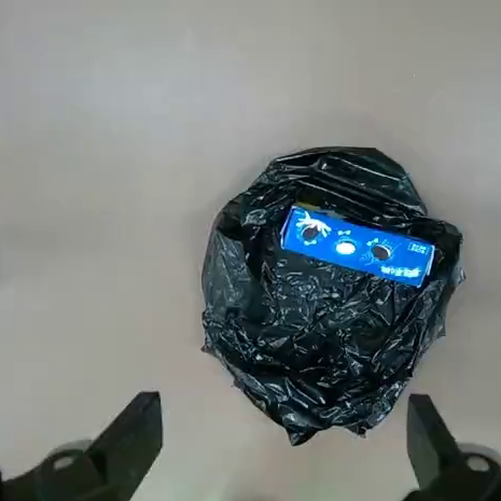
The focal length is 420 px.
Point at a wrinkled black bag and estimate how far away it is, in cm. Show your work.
Pixel: (322, 342)
Endpoints: (235, 379), (420, 200)
Apparent span = √((420 − 235)² + (379 − 200)²) = 257 px
Physical span ≈ 33.0 cm
Depth = focal length × physical span ÷ apparent span = 420 × 33.0 ÷ 257 = 53.9 cm
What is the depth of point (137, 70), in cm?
50.0
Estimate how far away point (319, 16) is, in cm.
48.2
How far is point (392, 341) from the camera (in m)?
0.575
